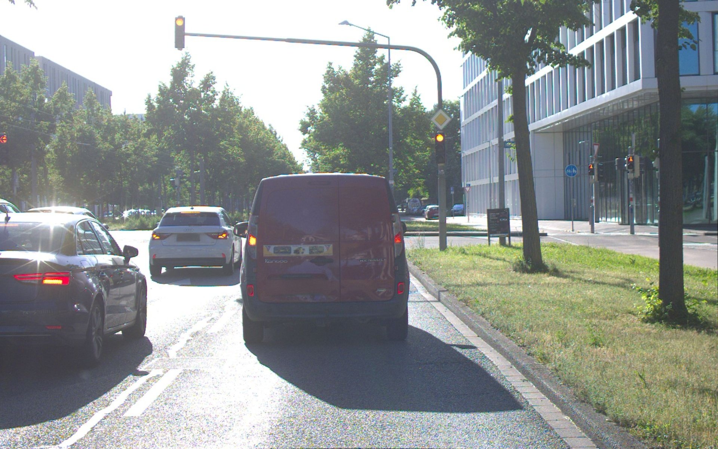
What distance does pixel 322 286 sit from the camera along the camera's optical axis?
12766mm

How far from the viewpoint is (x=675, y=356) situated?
10982mm

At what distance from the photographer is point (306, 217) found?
12.9 m

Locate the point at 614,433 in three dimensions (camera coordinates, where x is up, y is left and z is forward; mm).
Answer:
(-1297, -1577, 7847)

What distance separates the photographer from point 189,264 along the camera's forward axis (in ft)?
85.4

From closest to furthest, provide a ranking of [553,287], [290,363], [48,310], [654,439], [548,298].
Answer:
[654,439], [48,310], [290,363], [548,298], [553,287]

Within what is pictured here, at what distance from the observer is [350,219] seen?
12.9 meters

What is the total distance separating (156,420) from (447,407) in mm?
2125

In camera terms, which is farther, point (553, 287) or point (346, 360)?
point (553, 287)

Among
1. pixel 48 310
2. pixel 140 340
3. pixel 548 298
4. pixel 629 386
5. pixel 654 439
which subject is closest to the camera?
pixel 654 439

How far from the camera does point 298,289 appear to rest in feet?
42.3

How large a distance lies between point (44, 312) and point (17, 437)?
2.25 m

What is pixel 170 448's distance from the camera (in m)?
7.92

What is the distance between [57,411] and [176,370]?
228 centimetres

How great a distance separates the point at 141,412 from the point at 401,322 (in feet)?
13.9

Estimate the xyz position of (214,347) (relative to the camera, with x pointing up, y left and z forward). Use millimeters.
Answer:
(-1340, 1503, 13536)

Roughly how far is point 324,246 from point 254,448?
5138 millimetres

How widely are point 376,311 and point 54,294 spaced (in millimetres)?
3525

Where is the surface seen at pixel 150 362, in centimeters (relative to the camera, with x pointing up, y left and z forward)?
(-137, 200, 1240)

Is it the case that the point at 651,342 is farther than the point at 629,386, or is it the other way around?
the point at 651,342

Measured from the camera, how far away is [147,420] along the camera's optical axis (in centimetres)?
899

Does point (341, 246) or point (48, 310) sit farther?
point (341, 246)

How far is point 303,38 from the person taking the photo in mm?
33778
